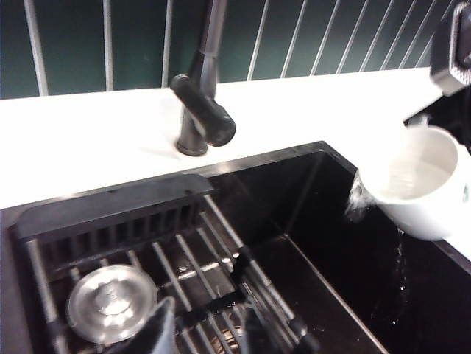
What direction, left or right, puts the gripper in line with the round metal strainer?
Left.

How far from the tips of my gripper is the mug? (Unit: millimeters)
About 297 mm.

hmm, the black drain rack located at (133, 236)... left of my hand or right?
Left.

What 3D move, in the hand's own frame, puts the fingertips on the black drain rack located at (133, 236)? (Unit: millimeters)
Left 123 mm, down 177 mm, forward 252 mm.

